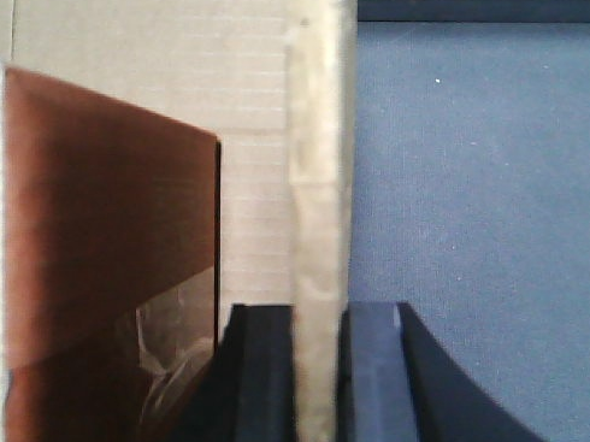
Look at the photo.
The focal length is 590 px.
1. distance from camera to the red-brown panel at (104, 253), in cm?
Roughly 13.2 centimeters from the viewpoint.
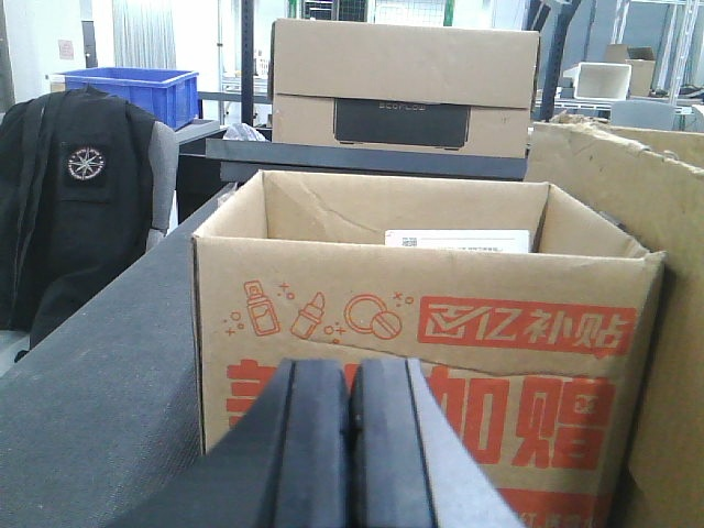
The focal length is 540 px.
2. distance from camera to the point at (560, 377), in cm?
Roughly 23.9 centimeters from the viewpoint.
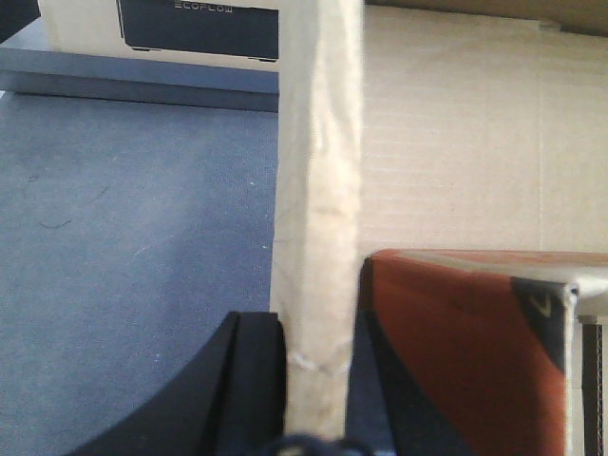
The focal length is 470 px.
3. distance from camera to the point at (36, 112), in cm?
Roughly 72.4 centimeters from the viewpoint.
